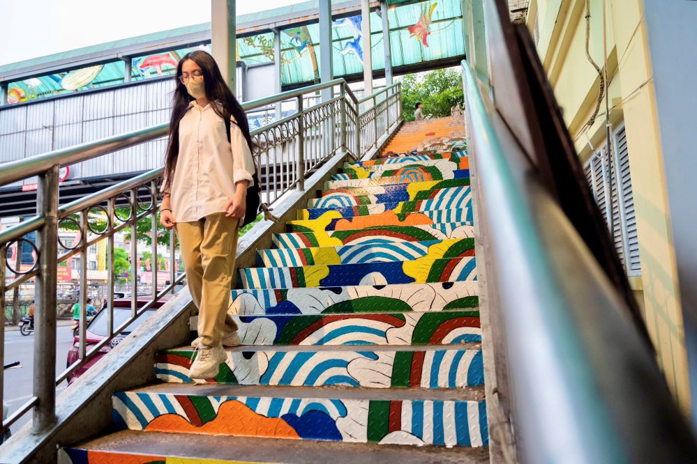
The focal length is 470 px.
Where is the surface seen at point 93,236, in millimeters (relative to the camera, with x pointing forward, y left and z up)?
(2188, 1192, -21)

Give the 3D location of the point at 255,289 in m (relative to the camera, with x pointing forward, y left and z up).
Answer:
(2.67, 0.53, -0.33)

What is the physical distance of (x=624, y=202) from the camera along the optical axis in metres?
2.63

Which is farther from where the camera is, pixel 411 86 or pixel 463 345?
pixel 411 86

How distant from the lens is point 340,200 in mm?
4121

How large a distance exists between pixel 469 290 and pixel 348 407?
2.95 feet

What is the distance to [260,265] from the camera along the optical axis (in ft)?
10.3

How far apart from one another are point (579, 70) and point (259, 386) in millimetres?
2780

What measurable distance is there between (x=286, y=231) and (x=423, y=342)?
5.91ft

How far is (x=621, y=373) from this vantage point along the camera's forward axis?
0.72ft

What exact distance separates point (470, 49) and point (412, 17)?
558 inches

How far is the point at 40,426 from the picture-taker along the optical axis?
5.69ft

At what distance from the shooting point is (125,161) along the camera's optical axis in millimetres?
12219

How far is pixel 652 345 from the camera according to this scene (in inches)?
9.3

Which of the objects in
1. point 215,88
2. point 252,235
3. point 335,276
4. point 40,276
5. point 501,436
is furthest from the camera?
point 252,235

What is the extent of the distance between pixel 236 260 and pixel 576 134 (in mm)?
2494

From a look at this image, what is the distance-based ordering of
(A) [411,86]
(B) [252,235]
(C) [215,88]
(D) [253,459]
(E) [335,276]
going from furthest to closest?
(A) [411,86] > (B) [252,235] > (E) [335,276] > (C) [215,88] > (D) [253,459]

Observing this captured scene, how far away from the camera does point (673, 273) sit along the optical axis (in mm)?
1606

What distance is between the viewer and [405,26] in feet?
52.5

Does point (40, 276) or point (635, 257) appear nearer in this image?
point (40, 276)

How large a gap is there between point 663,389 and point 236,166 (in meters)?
2.01

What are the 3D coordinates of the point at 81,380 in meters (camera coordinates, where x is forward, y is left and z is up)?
(2.01, 1.14, -0.63)

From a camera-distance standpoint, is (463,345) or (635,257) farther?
(635,257)
